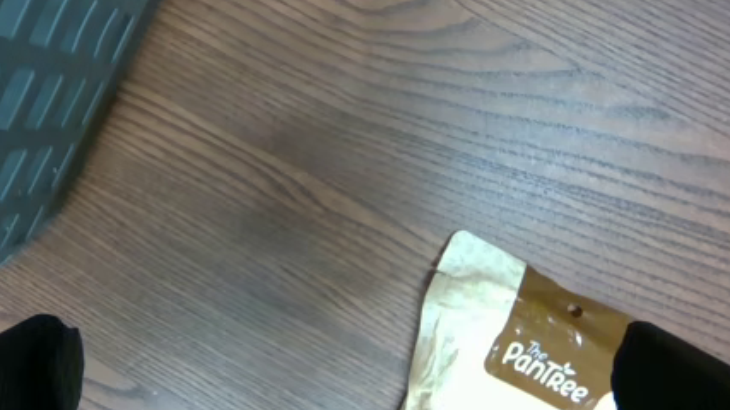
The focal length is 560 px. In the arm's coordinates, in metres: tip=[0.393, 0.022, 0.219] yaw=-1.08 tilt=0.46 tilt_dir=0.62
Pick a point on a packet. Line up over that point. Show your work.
Packet: at (518, 340)
Where the gripper would land: (362, 213)
Offset right in the picture ≈ 0.087 m
Offset up in the picture ≈ -0.068 m
Picture right, in the arm's axes = (cos(yaw), sin(yaw)) = (cos(-1.08), sin(-1.08)) = (0.471, -0.882)
Picture up, in the arm's axes = (-sin(yaw), cos(yaw)) = (0.882, 0.471)
Move = offset right × picture right + offset up × picture up = 0.087 × (0.471, -0.882) + (-0.068) × (0.882, 0.471) = (-0.019, -0.109) m
Goal = tip + move = (0.393, 0.022) + (-0.019, -0.109) = (0.374, -0.087) m
Length of the move = √((-0.019)² + (-0.109)²) = 0.111 m
Lined up before the move (within 0.02 m)? 0.111 ≥ 0.02, so no
